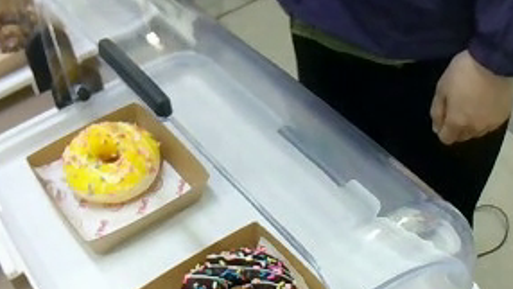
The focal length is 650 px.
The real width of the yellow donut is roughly 3.7 in.
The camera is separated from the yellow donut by 24.1 in.
